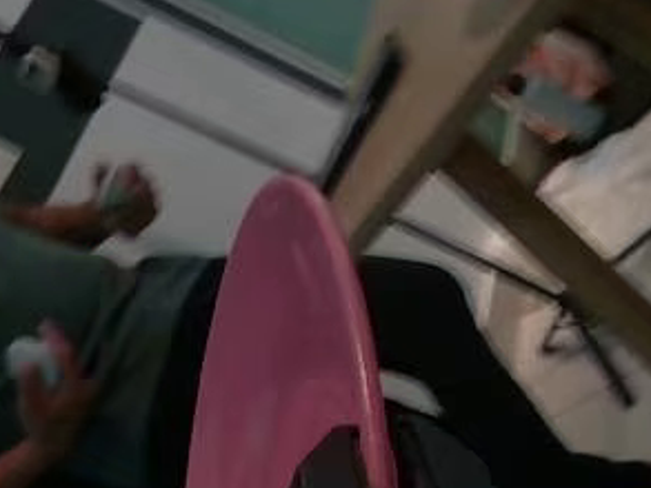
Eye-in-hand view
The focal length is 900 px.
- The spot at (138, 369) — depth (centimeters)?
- 107.5 cm.
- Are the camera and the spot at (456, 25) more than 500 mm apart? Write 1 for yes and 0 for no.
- 1
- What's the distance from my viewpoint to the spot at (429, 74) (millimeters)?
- 769 mm.
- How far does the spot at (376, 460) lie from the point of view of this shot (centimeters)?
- 8.8 cm.
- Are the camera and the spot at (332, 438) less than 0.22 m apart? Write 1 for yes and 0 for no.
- 1
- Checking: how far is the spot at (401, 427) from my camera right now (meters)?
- 0.098 m.
